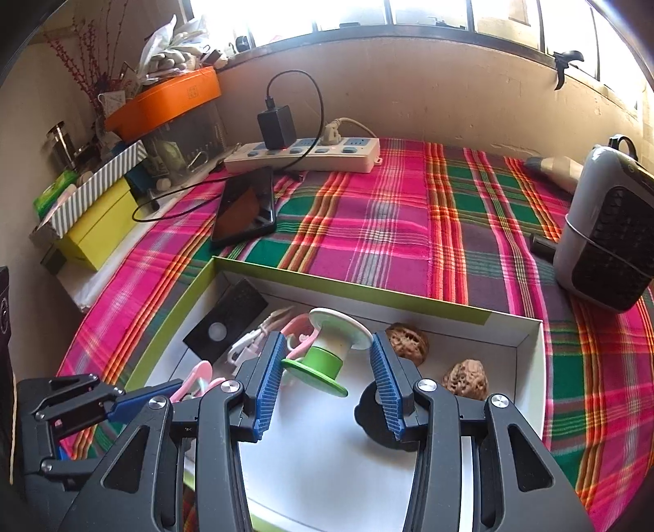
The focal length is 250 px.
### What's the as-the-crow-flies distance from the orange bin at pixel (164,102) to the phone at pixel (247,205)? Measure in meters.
approximately 0.287 meters

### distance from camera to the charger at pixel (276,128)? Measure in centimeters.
approximately 32.8 centimeters

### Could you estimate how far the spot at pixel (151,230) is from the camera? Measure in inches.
approximately 12.6 inches

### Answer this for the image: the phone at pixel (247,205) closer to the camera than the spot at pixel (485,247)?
nope

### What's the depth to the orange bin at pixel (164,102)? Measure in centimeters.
approximately 29.3 centimeters

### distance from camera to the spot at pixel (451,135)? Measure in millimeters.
approximately 364 millimeters

